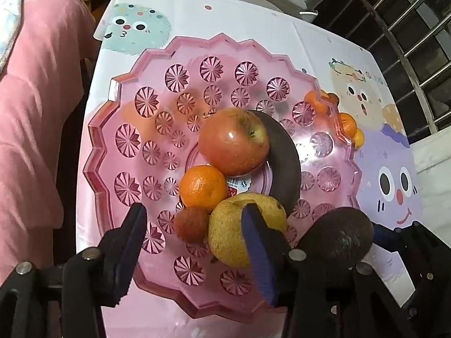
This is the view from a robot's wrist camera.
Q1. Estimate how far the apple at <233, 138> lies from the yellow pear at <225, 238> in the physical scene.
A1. ~8.8 cm.

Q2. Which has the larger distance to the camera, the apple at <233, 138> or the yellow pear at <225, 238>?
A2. The apple.

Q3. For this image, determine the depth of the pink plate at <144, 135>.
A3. ~22.2 cm.

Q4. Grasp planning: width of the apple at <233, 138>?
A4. ~6.7 cm.

